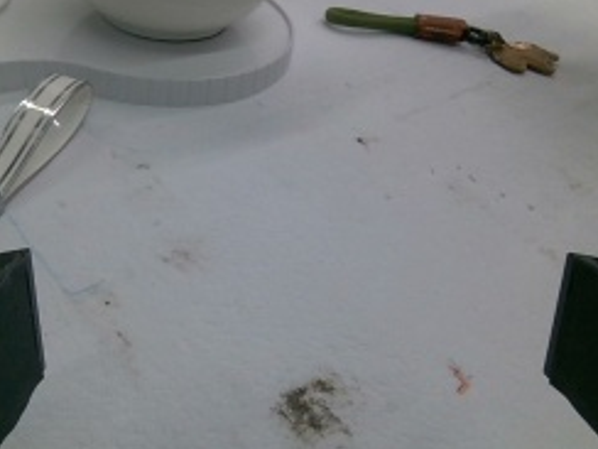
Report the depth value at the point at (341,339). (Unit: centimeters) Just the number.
18.7
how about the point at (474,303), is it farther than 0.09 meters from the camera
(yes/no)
Yes
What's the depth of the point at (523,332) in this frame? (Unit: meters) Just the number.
0.210
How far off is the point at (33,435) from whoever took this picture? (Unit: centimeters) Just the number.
13.7
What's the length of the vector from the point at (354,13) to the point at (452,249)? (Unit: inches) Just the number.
8.7
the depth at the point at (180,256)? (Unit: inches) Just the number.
7.8
